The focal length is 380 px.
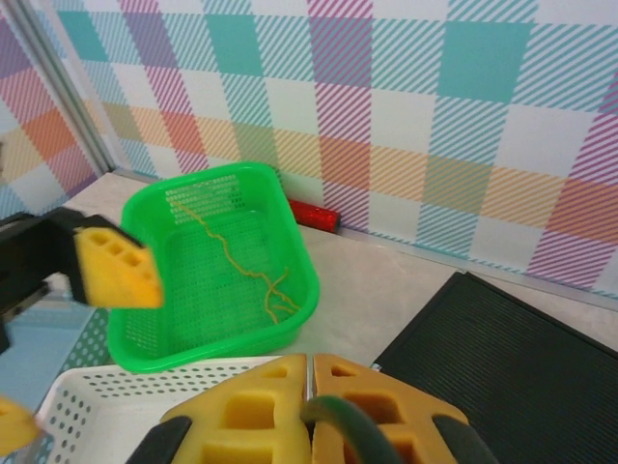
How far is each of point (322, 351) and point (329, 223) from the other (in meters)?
0.24

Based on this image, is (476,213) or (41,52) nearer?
(476,213)

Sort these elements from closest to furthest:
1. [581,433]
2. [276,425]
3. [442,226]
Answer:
[276,425]
[581,433]
[442,226]

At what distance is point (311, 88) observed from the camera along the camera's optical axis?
1.847 feet

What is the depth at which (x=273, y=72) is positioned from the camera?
57.4cm

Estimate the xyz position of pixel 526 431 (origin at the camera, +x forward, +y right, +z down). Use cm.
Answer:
(36.6, 21.6, 19.3)

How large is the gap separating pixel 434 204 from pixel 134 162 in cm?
70.8

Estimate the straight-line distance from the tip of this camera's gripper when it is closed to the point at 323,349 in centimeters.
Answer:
44.8

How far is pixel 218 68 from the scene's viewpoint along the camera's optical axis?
618 mm

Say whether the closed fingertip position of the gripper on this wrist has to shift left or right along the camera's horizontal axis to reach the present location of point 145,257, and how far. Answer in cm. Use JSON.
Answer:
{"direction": "left", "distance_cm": 10.4}

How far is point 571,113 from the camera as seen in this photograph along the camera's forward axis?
428mm

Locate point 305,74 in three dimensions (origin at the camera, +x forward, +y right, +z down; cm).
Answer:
(55.3, 0.2, -23.1)

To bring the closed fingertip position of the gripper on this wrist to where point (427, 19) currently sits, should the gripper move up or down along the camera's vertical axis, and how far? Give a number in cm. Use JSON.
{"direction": "up", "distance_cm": 28.1}

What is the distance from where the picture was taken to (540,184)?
498mm

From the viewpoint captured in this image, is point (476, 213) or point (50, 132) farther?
point (50, 132)

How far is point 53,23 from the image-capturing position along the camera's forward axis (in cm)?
72.6

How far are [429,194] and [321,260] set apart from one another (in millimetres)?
204

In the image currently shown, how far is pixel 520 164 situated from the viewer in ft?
1.61

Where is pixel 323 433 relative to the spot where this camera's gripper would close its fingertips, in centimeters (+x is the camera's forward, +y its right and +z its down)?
(-3.3, 0.1, -0.3)

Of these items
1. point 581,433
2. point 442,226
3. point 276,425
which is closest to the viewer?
point 276,425

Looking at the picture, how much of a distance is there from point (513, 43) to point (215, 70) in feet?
1.42

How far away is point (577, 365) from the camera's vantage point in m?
0.41

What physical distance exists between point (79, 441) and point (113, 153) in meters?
0.69

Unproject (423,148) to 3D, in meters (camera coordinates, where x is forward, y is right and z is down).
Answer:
(0.542, 0.170, -0.122)

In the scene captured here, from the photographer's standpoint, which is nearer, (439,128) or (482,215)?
(439,128)

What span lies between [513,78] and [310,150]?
313 millimetres

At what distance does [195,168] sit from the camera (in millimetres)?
821
